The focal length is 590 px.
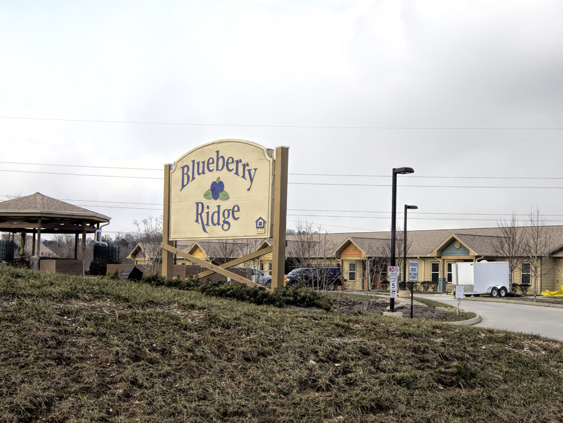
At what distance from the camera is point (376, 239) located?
46.2 meters

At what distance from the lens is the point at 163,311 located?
789 cm

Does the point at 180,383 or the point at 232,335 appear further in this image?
the point at 232,335

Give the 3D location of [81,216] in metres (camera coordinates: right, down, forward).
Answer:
(-6.24, 0.16, 18.73)

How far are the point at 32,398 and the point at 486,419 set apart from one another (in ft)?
13.9

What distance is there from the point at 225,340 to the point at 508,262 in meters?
31.6

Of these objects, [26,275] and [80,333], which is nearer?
[80,333]

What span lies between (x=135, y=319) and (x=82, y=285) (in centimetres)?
203

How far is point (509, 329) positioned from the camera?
1601 centimetres

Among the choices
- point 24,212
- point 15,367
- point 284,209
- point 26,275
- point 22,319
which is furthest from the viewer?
point 24,212

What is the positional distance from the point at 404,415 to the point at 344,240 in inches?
1636

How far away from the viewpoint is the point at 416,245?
4727 centimetres

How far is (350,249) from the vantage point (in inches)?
1807

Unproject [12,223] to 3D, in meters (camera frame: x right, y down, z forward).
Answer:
(-8.31, 0.38, 18.59)

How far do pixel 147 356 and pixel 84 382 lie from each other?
0.81 metres

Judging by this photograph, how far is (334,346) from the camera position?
711 cm

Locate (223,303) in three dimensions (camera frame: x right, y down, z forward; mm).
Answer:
(-926, 1478, 9508)

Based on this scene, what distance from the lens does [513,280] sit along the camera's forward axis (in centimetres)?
4151

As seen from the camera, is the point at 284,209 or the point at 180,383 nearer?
the point at 180,383

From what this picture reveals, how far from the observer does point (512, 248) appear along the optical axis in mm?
38690

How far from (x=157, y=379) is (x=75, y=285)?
3420mm

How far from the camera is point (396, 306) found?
826 inches

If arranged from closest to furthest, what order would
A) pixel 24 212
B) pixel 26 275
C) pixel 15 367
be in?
pixel 15 367, pixel 26 275, pixel 24 212
